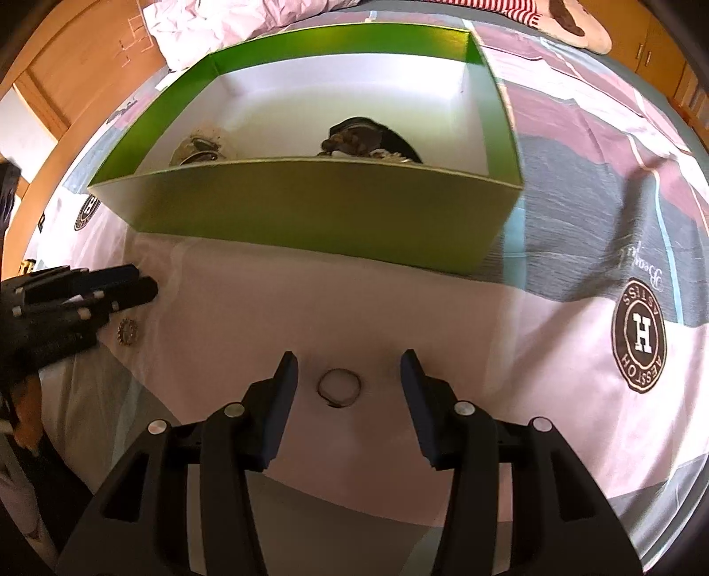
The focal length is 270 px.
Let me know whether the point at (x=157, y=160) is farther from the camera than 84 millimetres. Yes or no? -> yes
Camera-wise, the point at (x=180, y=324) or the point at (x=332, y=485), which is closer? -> the point at (x=332, y=485)
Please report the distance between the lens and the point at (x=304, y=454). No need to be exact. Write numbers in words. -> one hundred fifteen millimetres
